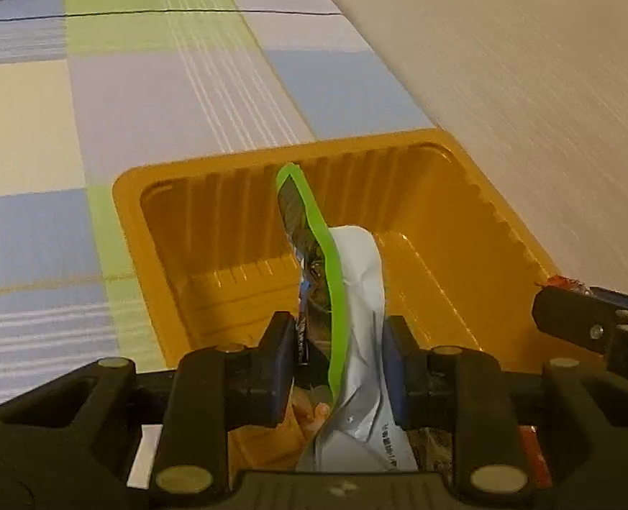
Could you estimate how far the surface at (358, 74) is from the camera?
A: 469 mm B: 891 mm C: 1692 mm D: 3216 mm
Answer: A: 469 mm
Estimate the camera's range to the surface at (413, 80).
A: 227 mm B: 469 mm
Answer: B: 469 mm
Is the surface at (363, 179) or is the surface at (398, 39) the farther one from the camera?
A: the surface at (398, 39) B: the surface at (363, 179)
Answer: A: the surface at (398, 39)
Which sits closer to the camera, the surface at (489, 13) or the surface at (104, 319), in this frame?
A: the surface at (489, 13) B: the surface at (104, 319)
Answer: B: the surface at (104, 319)
